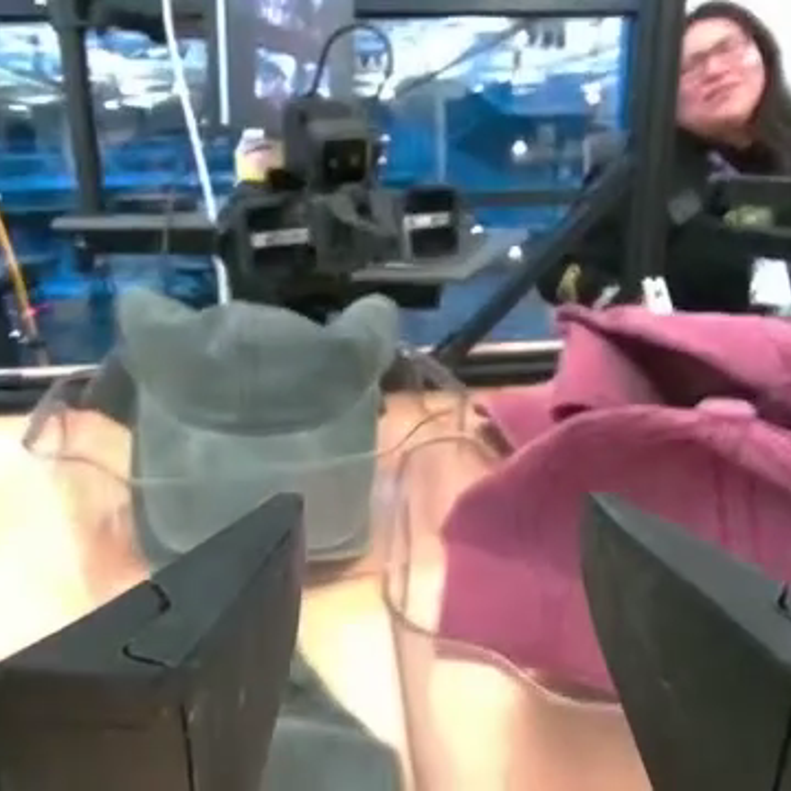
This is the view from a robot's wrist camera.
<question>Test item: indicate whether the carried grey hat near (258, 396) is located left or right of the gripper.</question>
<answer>left</answer>
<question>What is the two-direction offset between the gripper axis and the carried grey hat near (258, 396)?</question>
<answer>left: 0.088 m; down: 0.089 m</answer>
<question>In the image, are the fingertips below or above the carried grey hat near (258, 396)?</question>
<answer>below</answer>
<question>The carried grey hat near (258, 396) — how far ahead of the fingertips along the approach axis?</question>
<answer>0.313 m</answer>
